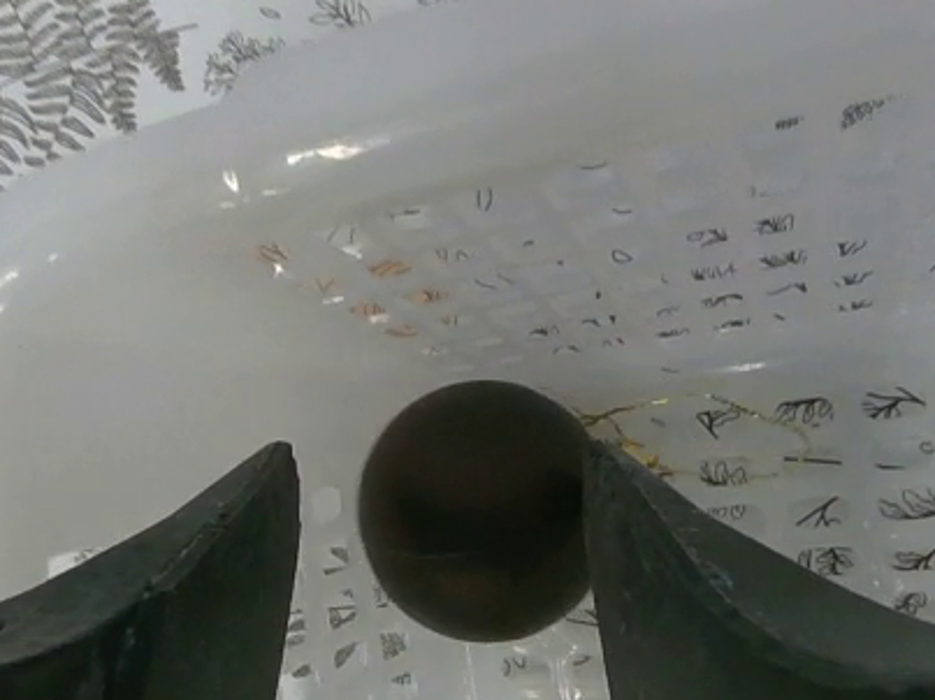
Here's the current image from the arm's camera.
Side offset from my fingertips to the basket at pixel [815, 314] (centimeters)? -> right 7.0 centimeters
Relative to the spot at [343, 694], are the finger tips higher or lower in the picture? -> higher
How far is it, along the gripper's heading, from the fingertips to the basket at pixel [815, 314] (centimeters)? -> about 3.2 centimeters
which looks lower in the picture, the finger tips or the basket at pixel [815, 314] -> the finger tips
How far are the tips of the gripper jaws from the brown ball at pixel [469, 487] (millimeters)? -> about 7 millimeters
